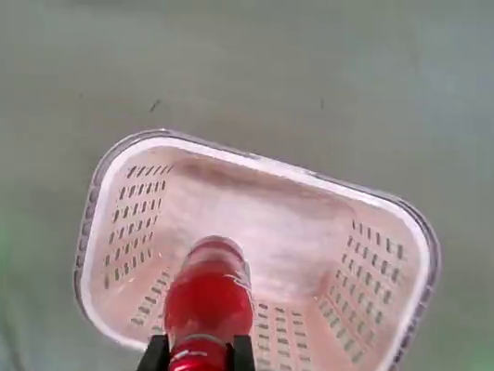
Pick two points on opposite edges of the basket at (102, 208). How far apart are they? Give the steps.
Physical span ≈ 30.4 cm
Opposite edges: (82, 220), (420, 314)
Span in pixels = √((420 − 82)² + (314 − 220)²) = 351 px
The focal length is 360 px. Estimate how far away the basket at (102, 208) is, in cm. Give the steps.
Depth = focal length × physical span ÷ span in pixels = 360 × 30.4 ÷ 351 = 31.2 cm
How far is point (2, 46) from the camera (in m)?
0.45
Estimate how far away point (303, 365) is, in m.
0.38
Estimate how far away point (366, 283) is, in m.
0.39
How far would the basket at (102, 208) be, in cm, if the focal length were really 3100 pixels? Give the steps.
Depth = focal length × physical span ÷ span in pixels = 3100 × 30.4 ÷ 351 = 268.5 cm
